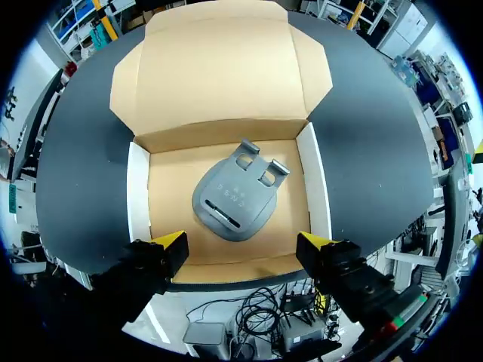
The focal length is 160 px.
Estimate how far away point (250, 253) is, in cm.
15.7
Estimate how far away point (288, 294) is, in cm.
71.0
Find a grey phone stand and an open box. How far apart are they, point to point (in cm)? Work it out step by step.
Grey phone stand: at (235, 199), depth ~ 14.9 cm
Open box: at (137, 189), depth ~ 14.7 cm
Offset across the image ~ 10.8 cm
Depth offset = 14.9 - 14.7 = 0.2 cm
Distance = sqrt(offset across the image**2 + depth offset**2) = sqrt(10.8**2 + 0.2**2) = 10.8 cm
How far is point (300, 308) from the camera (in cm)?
68.1
